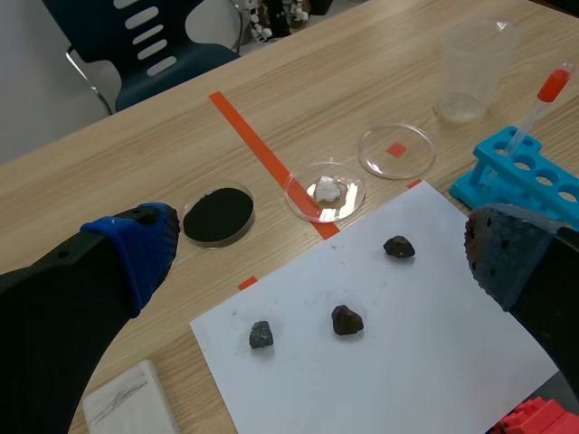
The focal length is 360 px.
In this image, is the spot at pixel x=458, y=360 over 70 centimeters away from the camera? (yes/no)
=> No
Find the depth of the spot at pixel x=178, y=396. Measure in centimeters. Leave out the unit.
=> 30.3
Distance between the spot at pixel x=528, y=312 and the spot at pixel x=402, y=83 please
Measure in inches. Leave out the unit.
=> 19.3
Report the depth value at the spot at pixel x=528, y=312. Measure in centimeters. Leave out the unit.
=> 8.7
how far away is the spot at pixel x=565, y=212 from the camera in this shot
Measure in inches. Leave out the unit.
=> 11.0
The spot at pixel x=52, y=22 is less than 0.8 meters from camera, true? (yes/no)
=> No
